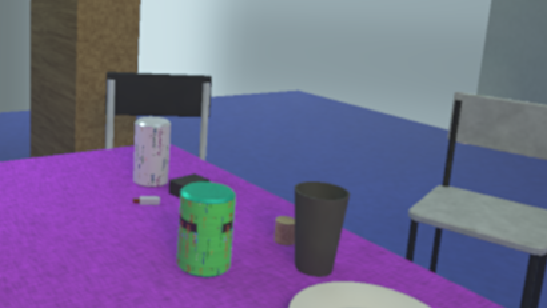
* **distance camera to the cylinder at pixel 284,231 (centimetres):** 90.9
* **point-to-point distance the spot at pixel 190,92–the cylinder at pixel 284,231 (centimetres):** 150.4
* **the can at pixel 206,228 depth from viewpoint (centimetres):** 76.8
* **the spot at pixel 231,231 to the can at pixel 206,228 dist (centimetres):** 4.2
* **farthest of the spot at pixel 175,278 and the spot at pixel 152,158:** spot at pixel 152,158
